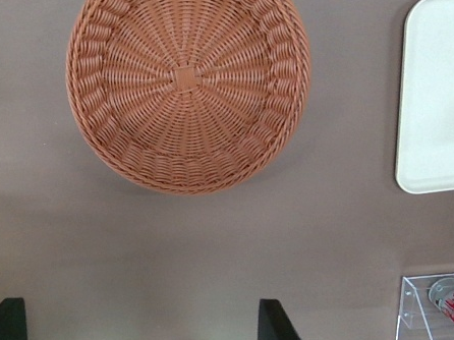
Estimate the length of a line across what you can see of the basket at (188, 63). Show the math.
Physical span ≈ 28.5 cm
Edge pixels: (68, 62), (309, 76)
Apparent span = √((309 − 68)² + (76 − 62)²) = 241 px
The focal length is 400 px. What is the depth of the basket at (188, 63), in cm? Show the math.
Depth = focal length × physical span / apparent span = 400 × 28.5 / 241 = 47.3 cm
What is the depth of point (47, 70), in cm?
52.7
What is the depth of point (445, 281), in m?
0.617
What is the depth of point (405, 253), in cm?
61.3
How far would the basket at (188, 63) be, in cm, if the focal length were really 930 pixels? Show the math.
Depth = focal length × physical span / apparent span = 930 × 28.5 / 241 = 110.0 cm
